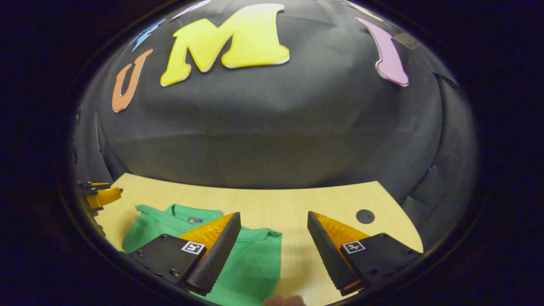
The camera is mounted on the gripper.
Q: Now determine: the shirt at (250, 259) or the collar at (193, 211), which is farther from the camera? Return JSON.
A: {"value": "collar"}
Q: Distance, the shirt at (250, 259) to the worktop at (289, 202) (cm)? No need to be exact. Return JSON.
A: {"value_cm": 19}
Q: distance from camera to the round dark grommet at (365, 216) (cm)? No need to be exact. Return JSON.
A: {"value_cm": 25}
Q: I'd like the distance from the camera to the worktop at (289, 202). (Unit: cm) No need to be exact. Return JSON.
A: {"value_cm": 32}
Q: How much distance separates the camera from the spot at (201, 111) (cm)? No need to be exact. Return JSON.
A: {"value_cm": 27}
